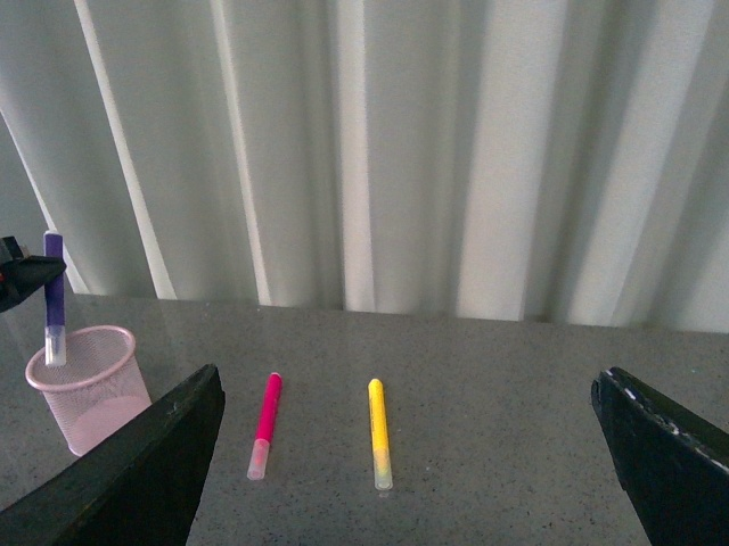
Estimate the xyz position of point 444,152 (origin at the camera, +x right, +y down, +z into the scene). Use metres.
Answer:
(0.101, -0.159, 0.573)

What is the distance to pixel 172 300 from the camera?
0.702 metres

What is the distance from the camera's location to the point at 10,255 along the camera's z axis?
373mm

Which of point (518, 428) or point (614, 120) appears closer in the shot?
point (518, 428)

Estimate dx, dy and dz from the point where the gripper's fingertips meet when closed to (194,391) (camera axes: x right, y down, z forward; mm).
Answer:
(-41, -1, -14)

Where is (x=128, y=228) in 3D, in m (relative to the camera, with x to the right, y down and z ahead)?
(-0.360, -0.077, 0.686)

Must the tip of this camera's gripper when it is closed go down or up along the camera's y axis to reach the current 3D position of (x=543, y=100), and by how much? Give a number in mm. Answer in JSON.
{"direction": "up", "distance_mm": 216}

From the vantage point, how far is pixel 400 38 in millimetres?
486

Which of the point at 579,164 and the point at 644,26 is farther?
the point at 579,164

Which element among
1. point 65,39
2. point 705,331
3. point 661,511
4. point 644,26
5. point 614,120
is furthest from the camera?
point 705,331

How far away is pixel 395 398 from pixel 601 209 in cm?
34.2

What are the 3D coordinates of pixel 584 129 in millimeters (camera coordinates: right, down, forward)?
(261, -178, 534)

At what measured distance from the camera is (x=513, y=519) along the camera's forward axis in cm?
37.6

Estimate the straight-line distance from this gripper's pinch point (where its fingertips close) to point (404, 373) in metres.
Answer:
0.455

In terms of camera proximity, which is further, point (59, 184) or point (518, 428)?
point (59, 184)

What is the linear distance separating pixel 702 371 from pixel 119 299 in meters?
0.815

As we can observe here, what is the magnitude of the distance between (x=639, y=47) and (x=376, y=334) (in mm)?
442

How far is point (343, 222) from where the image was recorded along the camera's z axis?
621 mm

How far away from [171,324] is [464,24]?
0.540m

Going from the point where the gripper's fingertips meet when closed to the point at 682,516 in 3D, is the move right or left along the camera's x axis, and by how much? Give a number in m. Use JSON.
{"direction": "right", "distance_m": 0.045}

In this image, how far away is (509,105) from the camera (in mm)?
503

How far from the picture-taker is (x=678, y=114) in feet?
1.544

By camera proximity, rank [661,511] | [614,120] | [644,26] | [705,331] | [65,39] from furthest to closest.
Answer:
[705,331], [65,39], [614,120], [644,26], [661,511]

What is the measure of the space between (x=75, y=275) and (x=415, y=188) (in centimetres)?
54.8

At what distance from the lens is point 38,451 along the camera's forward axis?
17.64 inches

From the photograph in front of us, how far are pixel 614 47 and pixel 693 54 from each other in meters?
0.072

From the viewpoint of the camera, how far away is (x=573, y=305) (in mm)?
640
